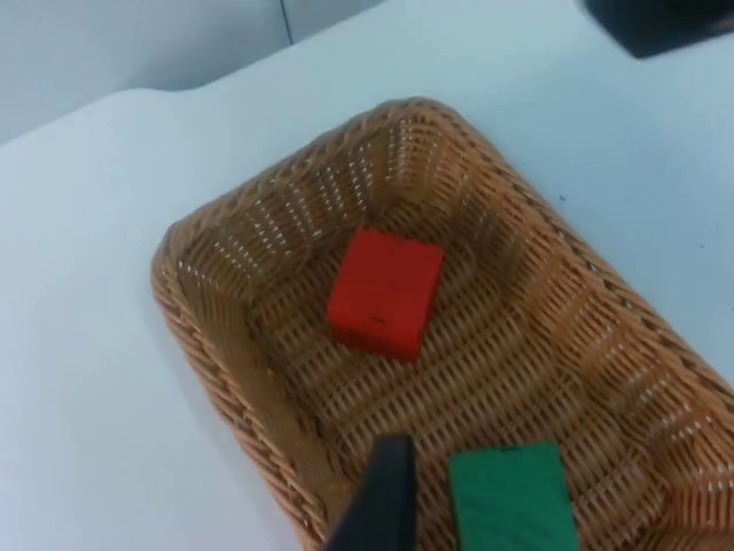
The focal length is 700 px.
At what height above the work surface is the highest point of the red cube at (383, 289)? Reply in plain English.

Its top is 65 millimeters up.

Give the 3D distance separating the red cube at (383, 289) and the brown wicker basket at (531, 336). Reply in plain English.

About 96 millimeters apart.

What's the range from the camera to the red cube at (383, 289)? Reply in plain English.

Around 354 millimeters.

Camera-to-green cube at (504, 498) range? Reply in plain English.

310 millimeters from the camera.

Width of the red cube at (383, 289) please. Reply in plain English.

Around 50 millimeters, I'd say.

